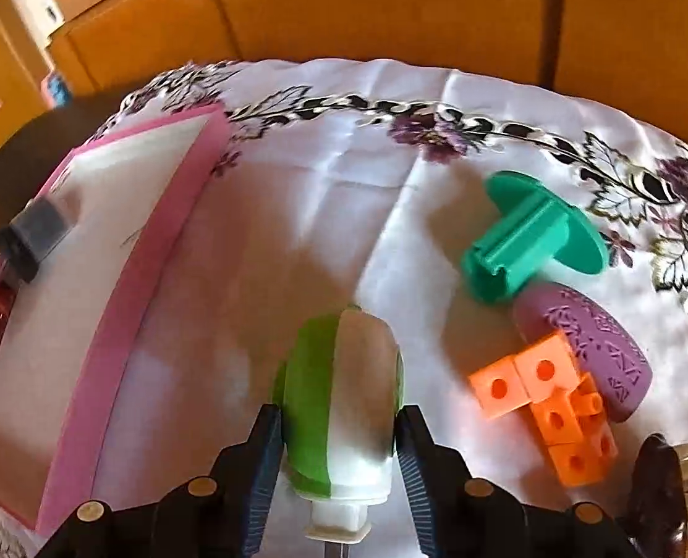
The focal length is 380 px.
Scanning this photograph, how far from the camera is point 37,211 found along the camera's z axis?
21.7 centimetres

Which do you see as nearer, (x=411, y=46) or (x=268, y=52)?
(x=411, y=46)

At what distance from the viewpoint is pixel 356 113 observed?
276mm

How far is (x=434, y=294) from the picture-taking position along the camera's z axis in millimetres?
178

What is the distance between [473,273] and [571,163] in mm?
134

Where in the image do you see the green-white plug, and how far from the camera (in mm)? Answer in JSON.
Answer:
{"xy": [342, 402], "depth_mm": 105}

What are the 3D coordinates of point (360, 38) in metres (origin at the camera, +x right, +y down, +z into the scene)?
(0.019, -0.274, 0.369)

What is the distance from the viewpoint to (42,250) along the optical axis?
0.230 meters

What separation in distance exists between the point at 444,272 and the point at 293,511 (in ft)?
0.427

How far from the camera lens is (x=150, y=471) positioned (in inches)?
5.61

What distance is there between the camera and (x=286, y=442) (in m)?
0.108

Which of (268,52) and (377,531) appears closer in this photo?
(377,531)

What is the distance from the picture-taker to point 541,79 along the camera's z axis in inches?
12.55

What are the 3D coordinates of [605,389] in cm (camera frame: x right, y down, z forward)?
(10.4, 4.1, 12.0)

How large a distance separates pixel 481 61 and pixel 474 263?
29.5cm

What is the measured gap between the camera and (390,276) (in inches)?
7.36

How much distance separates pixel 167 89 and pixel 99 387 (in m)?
0.389

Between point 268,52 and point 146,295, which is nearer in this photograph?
point 146,295
